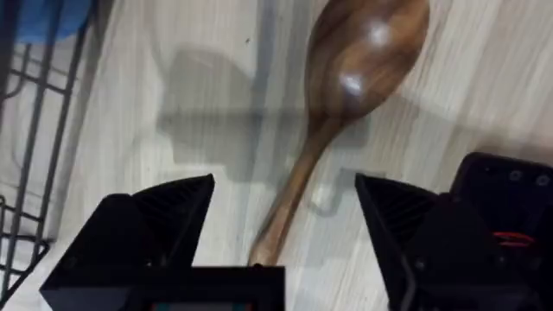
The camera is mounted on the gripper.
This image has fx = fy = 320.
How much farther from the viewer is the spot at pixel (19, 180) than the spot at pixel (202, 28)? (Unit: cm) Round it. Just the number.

4

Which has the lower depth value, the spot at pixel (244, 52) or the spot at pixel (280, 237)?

spot at pixel (244, 52)

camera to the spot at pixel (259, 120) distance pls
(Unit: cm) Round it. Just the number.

24

